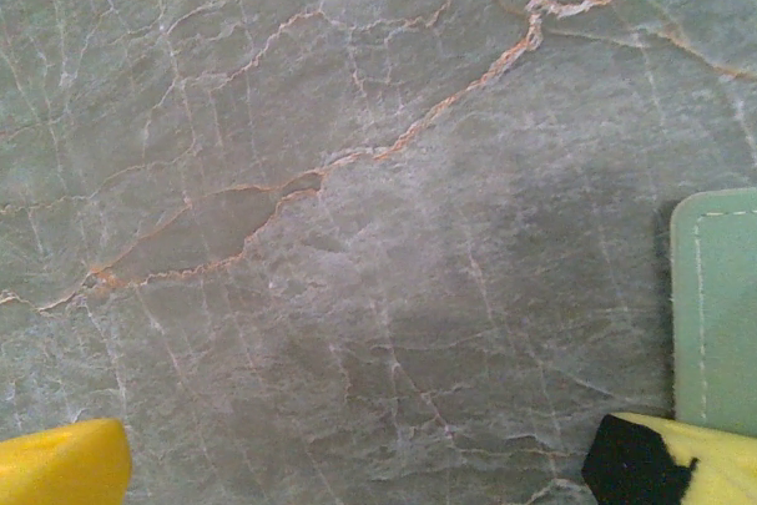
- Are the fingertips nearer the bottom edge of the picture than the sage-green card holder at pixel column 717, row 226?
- Yes.
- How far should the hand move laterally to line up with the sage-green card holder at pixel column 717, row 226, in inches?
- That's 2.4in right.
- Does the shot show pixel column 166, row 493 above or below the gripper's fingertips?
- Pixel column 166, row 493 appears below the gripper's fingertips in the shot.
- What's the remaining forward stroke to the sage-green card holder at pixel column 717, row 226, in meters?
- Roughly 0.009m ahead of the tips.
